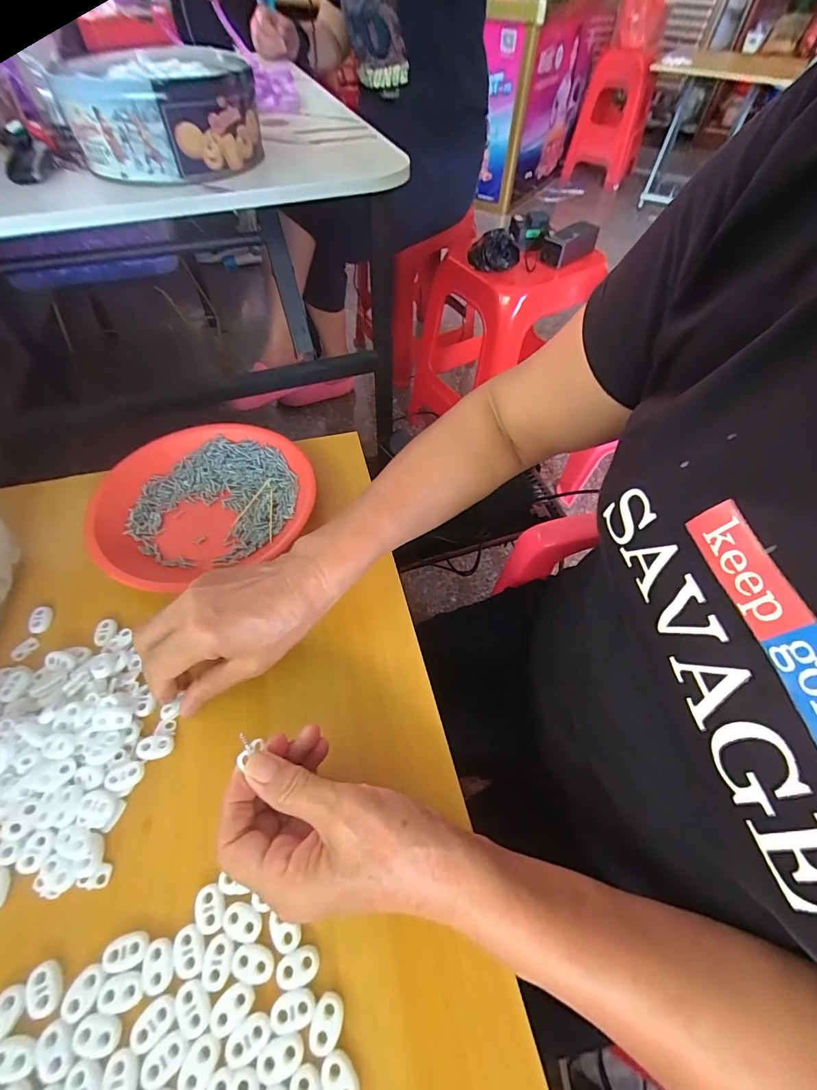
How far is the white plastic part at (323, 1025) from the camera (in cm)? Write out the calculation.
Endpoints: (334, 992), (318, 1058)
True size ≈ 3.5 cm
Size in the image = sqrt((334 - 318)^2 + (1058 - 992)^2) = 68 px
Focal length ≈ 430 px
Distance = focal length * true size / size in the image = 430 * 3.5 / 68 = 22.1 cm
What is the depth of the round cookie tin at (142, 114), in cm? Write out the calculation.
Endpoints: (56, 103), (256, 103)
True size ≈ 22.1 cm
Size in the image = 256 - 56 = 200 px
Distance = focal length * true size / size in the image = 430 * 22.1 / 200 = 47.5 cm
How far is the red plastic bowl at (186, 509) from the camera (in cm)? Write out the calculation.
Endpoints: (87, 546), (311, 465)
True size ≈ 22.9 cm
Size in the image = sqrt((311 - 87)^2 + (546 - 465)^2) = 238 px
Distance = focal length * true size / size in the image = 430 * 22.9 / 238 = 41.4 cm
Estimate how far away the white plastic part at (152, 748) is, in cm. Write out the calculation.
Endpoints: (135, 750), (174, 743)
True size ≈ 2.7 cm
Size in the image = sqrt((174 - 135)^2 + (750 - 743)^2) = 40 px
Distance = focal length * true size / size in the image = 430 * 2.7 / 40 = 29.0 cm
